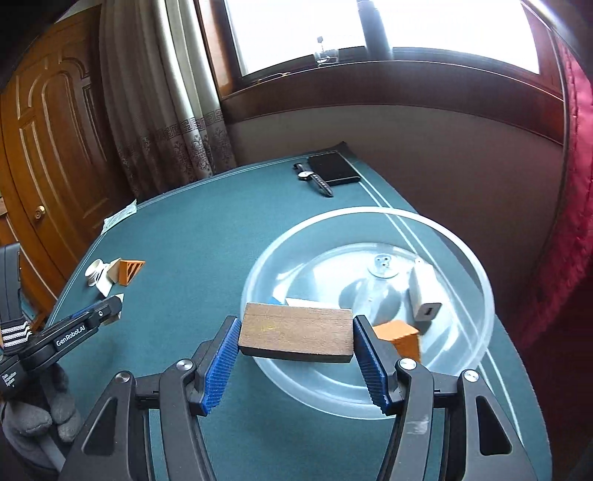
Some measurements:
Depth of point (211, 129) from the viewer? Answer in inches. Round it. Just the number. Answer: 27
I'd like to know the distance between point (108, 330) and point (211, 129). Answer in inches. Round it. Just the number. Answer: 29
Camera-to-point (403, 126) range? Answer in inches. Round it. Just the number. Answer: 17
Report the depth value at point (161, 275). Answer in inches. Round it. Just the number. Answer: 12
